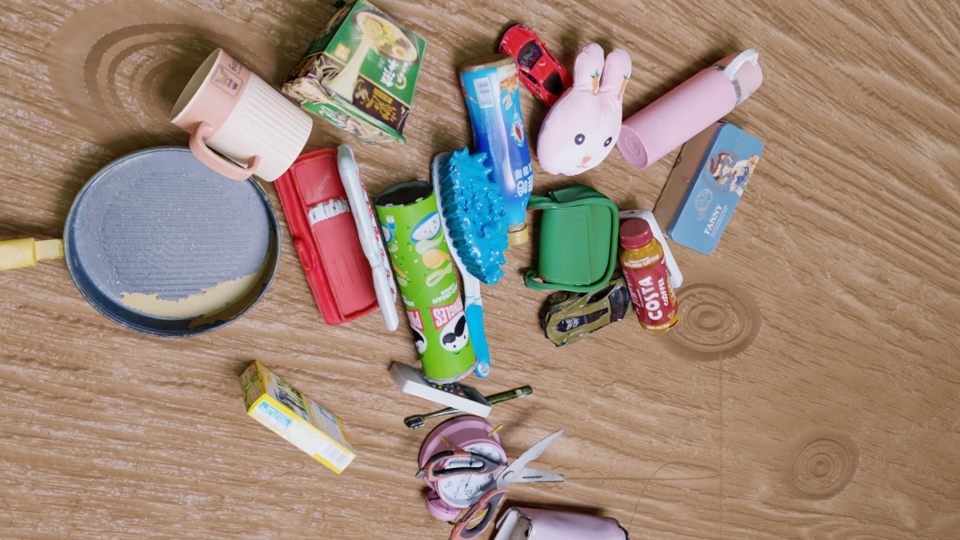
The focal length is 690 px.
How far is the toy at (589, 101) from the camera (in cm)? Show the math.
Opposite edges: (616, 48), (560, 174)
Real span parallel to the image plane ≈ 16.4 cm
Apparent span = √((616 − 560)² + (174 − 48)²) = 138 px
Distance from the camera = focal length × real span / apparent span = 690 × 16.4 / 138 = 82.0 cm
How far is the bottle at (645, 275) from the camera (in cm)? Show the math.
Opposite edges: (629, 218), (664, 331)
Real span parallel to the image plane ≈ 15.8 cm
Apparent span = √((664 − 629)² + (331 − 218)²) = 118 px
Distance from the camera = focal length × real span / apparent span = 690 × 15.8 / 118 = 92.4 cm
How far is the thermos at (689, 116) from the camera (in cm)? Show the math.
Opposite edges: (621, 154), (758, 62)
Real span parallel to the image plane ≈ 20.9 cm
Apparent span = √((758 − 621)² + (154 − 62)²) = 165 px
Distance from the camera = focal length × real span / apparent span = 690 × 20.9 / 165 = 87.4 cm
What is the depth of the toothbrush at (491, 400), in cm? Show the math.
Opposite edges: (404, 425), (533, 390)
Real span parallel to the image plane ≈ 17.9 cm
Apparent span = √((533 − 404)² + (425 − 390)²) = 134 px
Distance from the camera = focal length × real span / apparent span = 690 × 17.9 / 134 = 92.2 cm
